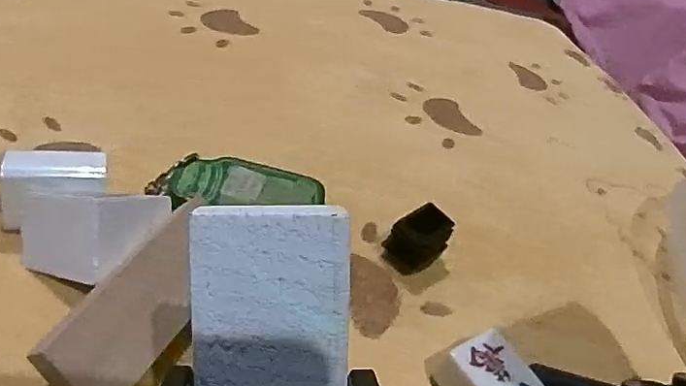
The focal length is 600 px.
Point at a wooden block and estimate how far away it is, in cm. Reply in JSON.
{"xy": [106, 344], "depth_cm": 18.0}
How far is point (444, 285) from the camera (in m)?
0.262
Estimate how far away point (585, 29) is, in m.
1.379
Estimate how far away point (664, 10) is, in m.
1.149
